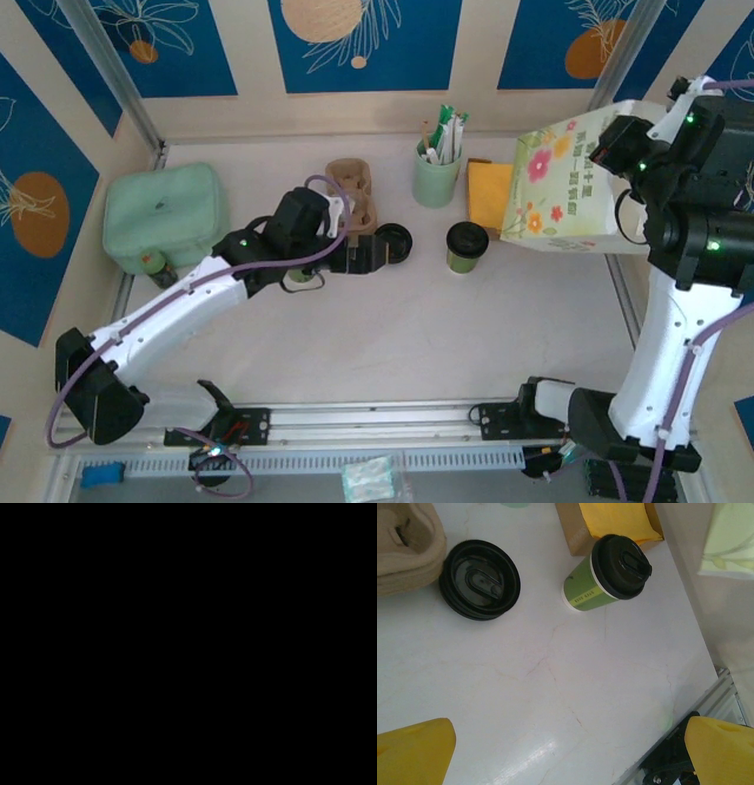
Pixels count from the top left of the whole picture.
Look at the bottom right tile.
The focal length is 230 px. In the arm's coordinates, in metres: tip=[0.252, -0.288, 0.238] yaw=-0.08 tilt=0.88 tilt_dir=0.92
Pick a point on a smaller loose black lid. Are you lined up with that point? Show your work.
Smaller loose black lid: pixel (480, 579)
Where the gripper would land if lowered straight down: (468, 713)
Offset right in the image ~ -0.007 m (measured parallel to the ground, though from here the point appears right of the landing spot)
Offset up in the image ~ 0.158 m
Image right, in the arm's axes = (cos(yaw), sin(yaw)) = (cos(-0.08), sin(-0.08)) = (0.997, -0.080)
Image up, in the arm's axes = (-sin(yaw), cos(yaw)) = (0.080, 0.997)
Move = offset right * image right + offset up * image up = -0.007 * (0.997, -0.080) + 0.158 * (0.080, 0.997) = (0.006, 0.158) m
Goal = tip + move = (0.252, -0.288) + (0.006, 0.158) = (0.258, -0.130) m
Length of the move = sqrt(0.006**2 + 0.158**2) = 0.158 m
Lined up (within 0.02 m)? 0.158 >= 0.02, so no
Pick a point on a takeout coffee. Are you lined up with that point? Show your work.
Takeout coffee: pixel (609, 570)
Where the gripper would land if lowered straight down: (468, 713)
Offset right in the image ~ 0.123 m
Offset up in the image ~ 0.165 m
Image right, in the arm's axes = (cos(yaw), sin(yaw)) = (cos(-0.08), sin(-0.08)) = (0.997, -0.080)
Image up, in the arm's axes = (-sin(yaw), cos(yaw)) = (0.080, 0.997)
Move = offset right * image right + offset up * image up = 0.123 * (0.997, -0.080) + 0.165 * (0.080, 0.997) = (0.136, 0.155) m
Goal = tip + move = (0.252, -0.288) + (0.136, 0.155) = (0.388, -0.133) m
Length of the move = sqrt(0.136**2 + 0.155**2) = 0.206 m
Lined up (within 0.02 m)? 0.206 >= 0.02, so no
